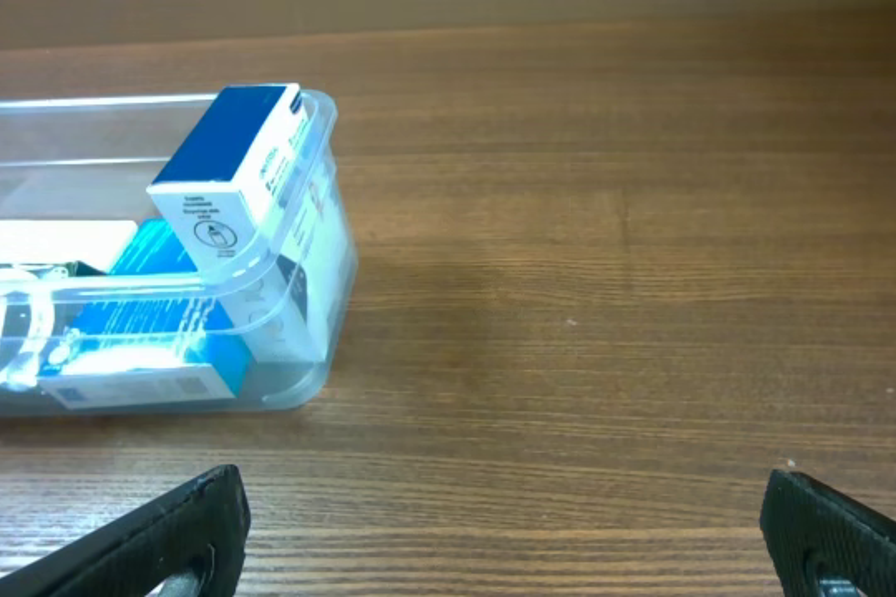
Q: As the gripper's camera sees it, which way, up or down, to aim at the container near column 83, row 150?
A: That's a move up.
Q: Would moving the gripper 10cm in its pointing direction leave it still before the container? Yes or no?
A: yes
Q: Is the container rightward of where the gripper currently is? Yes or no?
A: no
